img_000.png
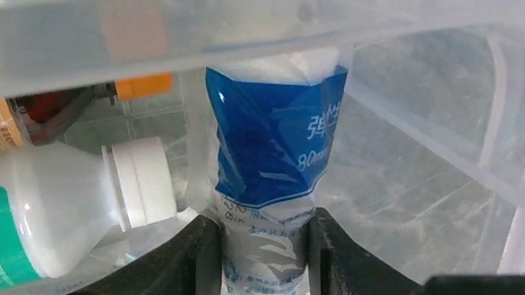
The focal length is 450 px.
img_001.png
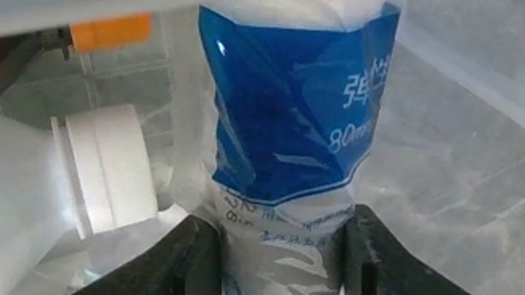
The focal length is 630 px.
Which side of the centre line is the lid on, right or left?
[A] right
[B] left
B
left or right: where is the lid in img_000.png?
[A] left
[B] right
A
